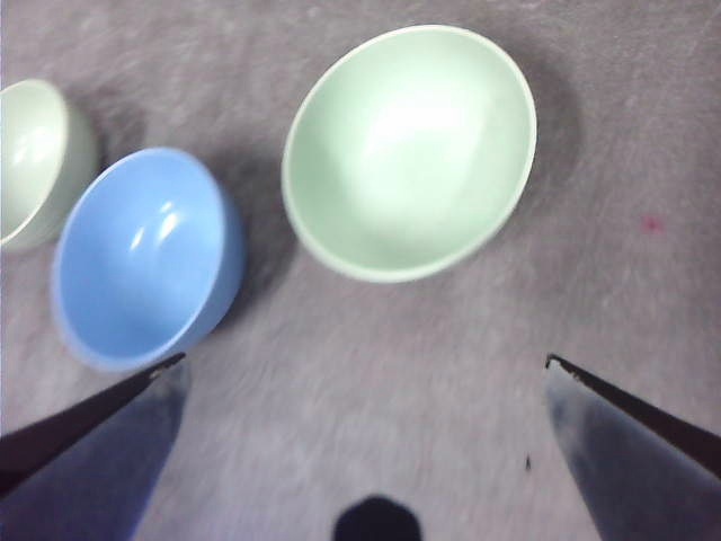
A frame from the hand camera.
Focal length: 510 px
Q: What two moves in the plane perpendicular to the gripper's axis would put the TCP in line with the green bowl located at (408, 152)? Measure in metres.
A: right: 0.025 metres, up: 0.025 metres
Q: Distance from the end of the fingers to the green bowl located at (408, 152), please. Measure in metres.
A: 0.209 metres
